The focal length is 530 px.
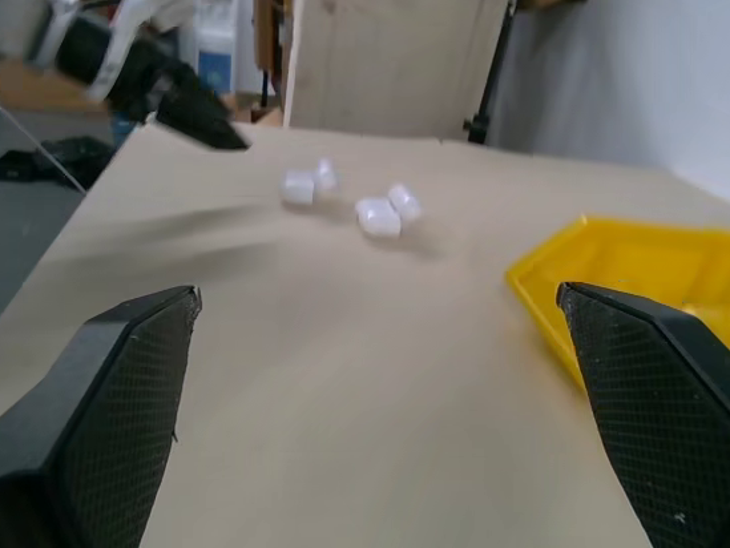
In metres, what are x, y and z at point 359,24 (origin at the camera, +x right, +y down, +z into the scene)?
(-0.011, -0.497, 1.028)

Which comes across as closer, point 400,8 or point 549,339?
point 549,339

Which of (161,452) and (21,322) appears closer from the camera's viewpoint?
(161,452)

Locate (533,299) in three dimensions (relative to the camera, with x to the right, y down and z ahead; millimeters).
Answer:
(107, 16, 334)

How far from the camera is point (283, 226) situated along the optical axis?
42.2 centimetres

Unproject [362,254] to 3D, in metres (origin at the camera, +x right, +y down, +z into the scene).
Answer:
(-0.002, -0.015, 0.407)

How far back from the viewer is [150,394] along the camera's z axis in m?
0.078

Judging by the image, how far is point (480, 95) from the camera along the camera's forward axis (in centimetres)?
118.5

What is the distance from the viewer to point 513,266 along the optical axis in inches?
13.80

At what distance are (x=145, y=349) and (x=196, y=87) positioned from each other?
357 millimetres

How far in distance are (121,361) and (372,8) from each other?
3.575 feet

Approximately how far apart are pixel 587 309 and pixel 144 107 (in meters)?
0.365

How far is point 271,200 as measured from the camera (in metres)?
0.462

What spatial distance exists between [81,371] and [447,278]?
340mm

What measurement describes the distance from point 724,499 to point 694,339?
0.067ft

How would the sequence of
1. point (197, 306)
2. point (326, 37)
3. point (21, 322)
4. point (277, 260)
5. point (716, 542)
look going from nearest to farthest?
point (716, 542) → point (197, 306) → point (21, 322) → point (277, 260) → point (326, 37)

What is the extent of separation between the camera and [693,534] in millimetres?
66

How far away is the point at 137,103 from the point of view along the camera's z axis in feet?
1.211

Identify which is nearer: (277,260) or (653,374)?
(653,374)

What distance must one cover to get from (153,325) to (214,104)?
362 mm

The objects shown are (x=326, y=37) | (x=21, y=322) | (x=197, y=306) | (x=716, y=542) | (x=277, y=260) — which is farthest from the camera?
(x=326, y=37)

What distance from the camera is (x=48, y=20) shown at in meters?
0.316

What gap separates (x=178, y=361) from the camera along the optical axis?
9.1 cm
